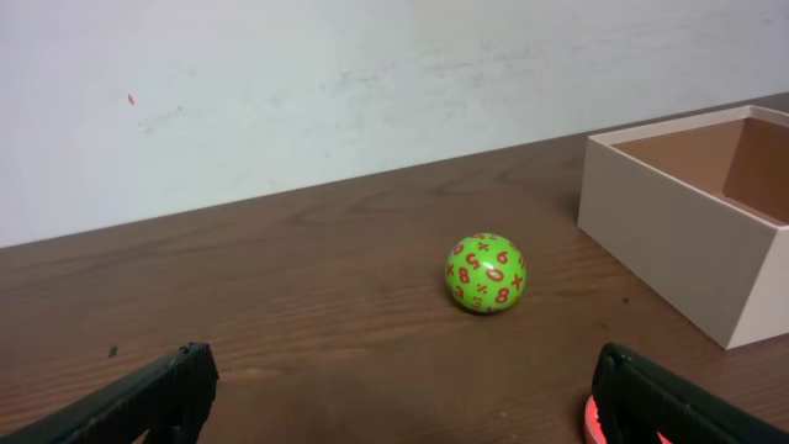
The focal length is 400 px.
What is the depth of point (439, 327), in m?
0.34
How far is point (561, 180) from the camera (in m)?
0.53
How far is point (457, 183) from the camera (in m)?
0.56
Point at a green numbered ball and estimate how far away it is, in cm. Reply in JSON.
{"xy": [486, 274], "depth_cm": 30.9}
